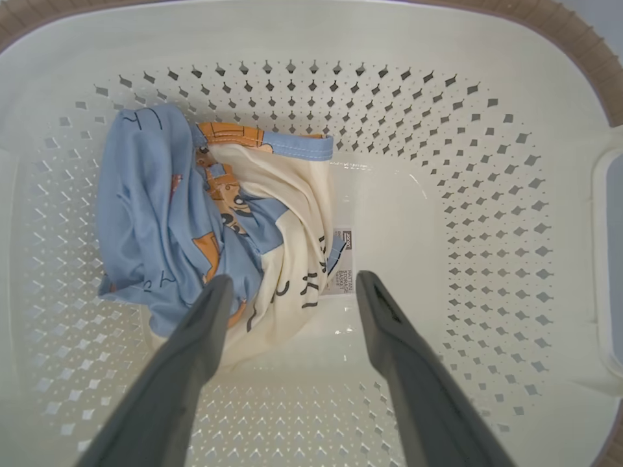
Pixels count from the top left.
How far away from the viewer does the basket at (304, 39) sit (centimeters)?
Approximately 15 cm
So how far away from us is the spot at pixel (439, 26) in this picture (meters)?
Approximately 0.14 m
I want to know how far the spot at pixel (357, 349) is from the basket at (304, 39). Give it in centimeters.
Approximately 21 cm
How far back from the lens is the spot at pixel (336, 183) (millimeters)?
Approximately 262 mm
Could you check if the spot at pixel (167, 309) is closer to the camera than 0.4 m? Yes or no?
Yes
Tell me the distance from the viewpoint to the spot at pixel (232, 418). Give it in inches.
Approximately 8 in
